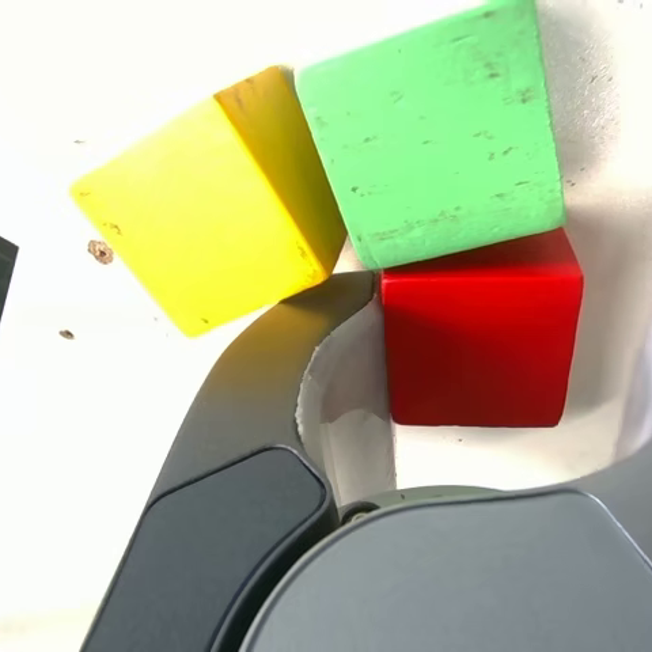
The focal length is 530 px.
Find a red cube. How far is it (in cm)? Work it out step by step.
Location: (482, 347)
Edge pixels: (385, 344), (577, 325)
Size in the image = √((577 - 385)² + (344 - 325)²) = 193 px
Physical size ≈ 3.9 cm
Depth = focal length × physical size / size in the image = 530 × 3.9 / 193 = 10.7 cm
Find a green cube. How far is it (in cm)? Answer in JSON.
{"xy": [432, 129], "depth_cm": 9.1}
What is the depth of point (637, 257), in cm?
14.0
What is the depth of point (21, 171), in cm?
14.8
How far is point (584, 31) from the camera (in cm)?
11.3
